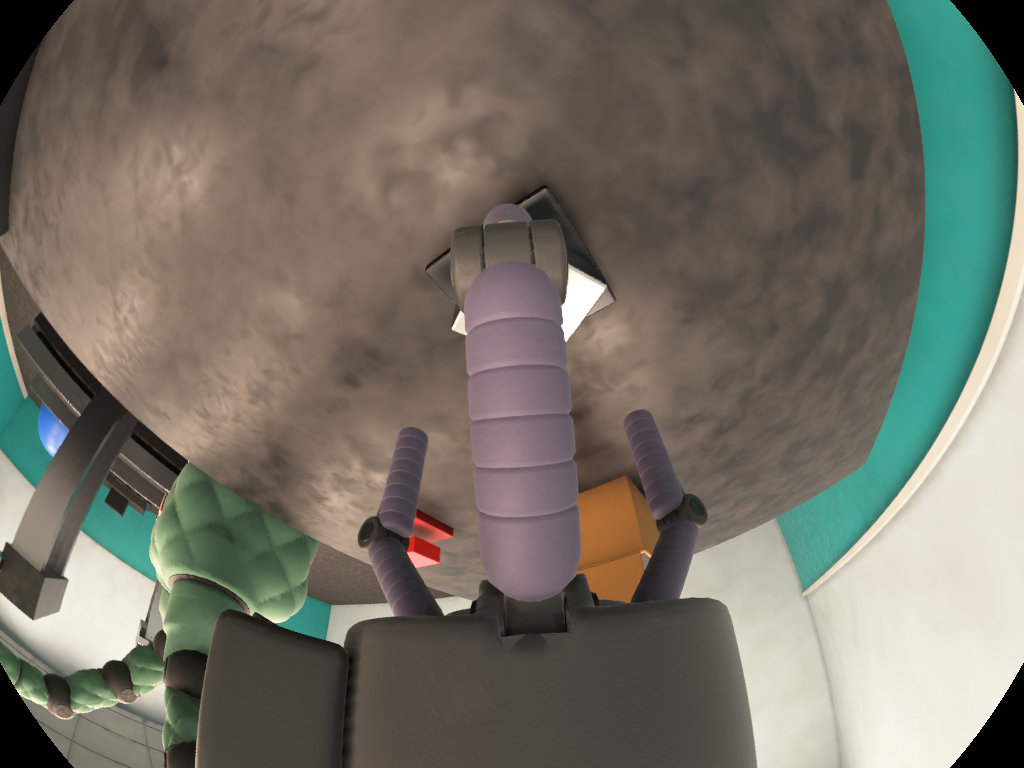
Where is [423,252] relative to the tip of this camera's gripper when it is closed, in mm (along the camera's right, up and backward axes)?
(-59, 80, -72)

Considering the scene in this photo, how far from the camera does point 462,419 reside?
0.307m

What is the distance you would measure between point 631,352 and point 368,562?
0.606 metres

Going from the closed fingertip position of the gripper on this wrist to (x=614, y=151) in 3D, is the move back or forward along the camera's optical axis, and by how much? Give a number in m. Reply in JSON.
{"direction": "forward", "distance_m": 0.032}

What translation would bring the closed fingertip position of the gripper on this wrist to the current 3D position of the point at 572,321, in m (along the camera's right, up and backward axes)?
(0.031, 0.033, -0.064)

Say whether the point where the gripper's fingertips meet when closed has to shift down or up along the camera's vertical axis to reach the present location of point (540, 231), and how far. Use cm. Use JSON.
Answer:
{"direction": "up", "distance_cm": 1.8}

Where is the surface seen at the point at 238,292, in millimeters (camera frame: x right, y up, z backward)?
(-213, 71, -209)

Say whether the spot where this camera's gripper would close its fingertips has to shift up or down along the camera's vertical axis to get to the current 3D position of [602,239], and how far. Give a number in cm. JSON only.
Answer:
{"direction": "up", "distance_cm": 8.8}

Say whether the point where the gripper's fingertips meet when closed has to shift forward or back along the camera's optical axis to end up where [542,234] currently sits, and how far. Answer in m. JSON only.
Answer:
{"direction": "back", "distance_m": 0.088}

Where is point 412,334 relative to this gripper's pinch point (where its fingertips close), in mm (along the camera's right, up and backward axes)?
(-76, 33, -113)

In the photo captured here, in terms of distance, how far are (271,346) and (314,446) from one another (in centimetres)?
13.2

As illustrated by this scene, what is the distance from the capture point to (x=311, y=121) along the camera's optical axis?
140 millimetres

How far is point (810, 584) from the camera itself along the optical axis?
1.548 meters

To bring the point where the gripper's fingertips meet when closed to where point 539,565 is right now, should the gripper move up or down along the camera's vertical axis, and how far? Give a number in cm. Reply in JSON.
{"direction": "down", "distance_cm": 2.4}

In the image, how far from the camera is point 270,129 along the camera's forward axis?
137mm

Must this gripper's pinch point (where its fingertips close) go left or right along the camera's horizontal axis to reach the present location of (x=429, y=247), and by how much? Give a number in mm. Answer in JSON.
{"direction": "left", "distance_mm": 55}

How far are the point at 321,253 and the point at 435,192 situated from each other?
0.088 m

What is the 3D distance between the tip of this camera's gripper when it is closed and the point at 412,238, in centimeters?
12.7

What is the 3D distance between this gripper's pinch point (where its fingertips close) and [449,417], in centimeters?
18.5

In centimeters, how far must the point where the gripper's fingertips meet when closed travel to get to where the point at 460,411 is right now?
17.6
